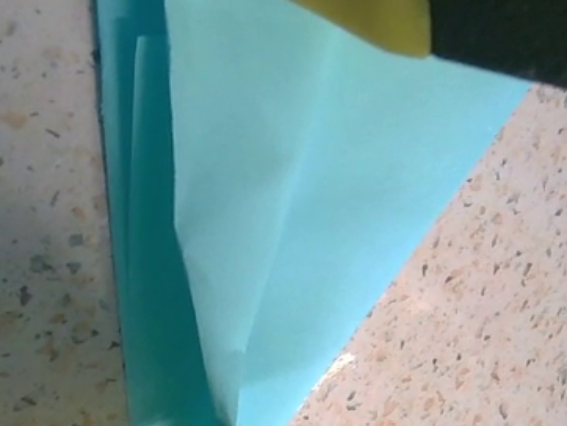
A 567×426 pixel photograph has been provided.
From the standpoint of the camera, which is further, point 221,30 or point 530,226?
point 530,226

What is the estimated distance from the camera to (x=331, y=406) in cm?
12.6

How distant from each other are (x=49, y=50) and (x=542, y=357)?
0.151m

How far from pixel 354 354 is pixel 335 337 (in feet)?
0.034

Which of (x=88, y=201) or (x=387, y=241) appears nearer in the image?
(x=88, y=201)

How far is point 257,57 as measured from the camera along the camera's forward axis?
0.089 metres

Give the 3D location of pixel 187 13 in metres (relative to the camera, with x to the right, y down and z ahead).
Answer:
(-0.013, -0.027, 0.082)

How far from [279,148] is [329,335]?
41mm

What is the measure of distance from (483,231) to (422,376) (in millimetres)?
36

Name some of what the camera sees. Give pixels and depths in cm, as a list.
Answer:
- paper (318,204): 10.5 cm

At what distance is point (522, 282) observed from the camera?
0.513 feet

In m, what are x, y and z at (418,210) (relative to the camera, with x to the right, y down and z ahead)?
(0.026, 0.000, 0.123)

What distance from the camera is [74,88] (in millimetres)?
80

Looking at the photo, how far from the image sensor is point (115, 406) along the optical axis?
9.5cm

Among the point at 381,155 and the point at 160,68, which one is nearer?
the point at 160,68

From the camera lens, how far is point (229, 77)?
0.288ft

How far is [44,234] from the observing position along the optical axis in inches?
3.22

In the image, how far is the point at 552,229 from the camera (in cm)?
15.8
